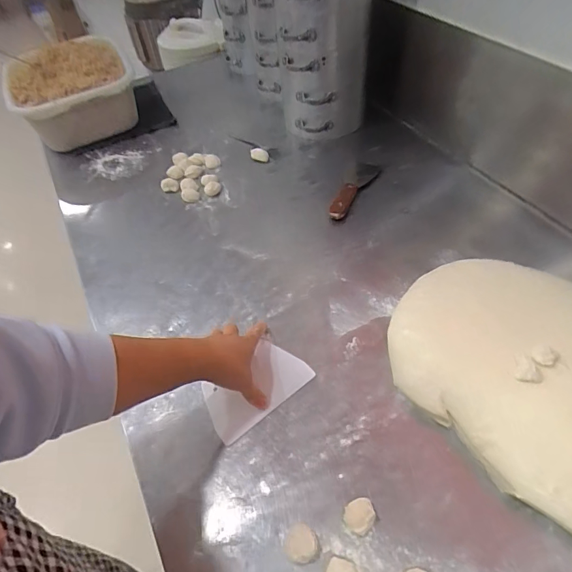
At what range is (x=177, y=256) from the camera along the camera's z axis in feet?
2.460

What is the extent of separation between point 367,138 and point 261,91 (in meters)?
0.446

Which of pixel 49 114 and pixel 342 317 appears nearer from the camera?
pixel 342 317

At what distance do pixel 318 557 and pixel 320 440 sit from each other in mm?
126

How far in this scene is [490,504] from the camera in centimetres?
47.2

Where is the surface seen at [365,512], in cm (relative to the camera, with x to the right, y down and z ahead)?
(8.7, 24.6, 45.7)

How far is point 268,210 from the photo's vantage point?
2.785 feet

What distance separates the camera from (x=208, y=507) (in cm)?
48.9

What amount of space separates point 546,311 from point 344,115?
0.662 meters

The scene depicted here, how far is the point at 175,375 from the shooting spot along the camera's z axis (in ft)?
1.518

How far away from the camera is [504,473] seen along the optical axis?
463mm

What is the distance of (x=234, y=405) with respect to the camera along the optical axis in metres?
0.564

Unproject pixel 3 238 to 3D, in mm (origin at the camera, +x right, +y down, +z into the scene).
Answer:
(-714, -121, 1063)

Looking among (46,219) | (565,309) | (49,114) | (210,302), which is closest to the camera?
(565,309)

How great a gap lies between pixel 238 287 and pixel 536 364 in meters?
0.437

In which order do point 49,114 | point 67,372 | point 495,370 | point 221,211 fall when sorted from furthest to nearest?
point 49,114, point 221,211, point 495,370, point 67,372

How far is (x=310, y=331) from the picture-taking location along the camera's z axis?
0.639 m

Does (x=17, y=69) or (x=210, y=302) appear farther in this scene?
(x=17, y=69)

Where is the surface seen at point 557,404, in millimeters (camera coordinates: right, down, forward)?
(310, 135, 478)

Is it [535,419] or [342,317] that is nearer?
[535,419]

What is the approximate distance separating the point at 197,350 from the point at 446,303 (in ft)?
1.173

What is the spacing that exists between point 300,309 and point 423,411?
0.772 ft

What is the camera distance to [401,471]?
0.501 m
